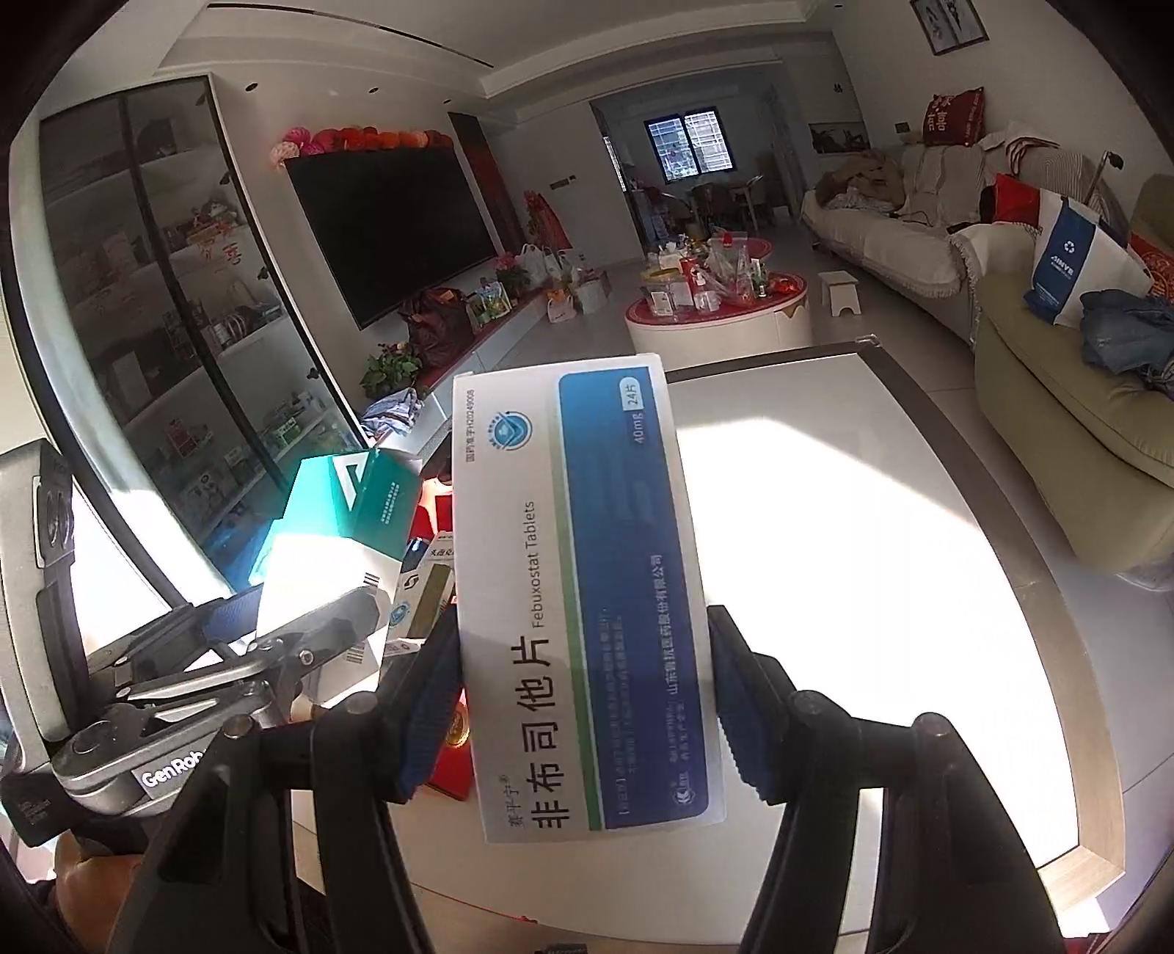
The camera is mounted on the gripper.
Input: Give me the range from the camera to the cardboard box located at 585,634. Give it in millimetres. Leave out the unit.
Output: 103
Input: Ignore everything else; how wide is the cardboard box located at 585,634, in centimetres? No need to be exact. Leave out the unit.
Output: 6
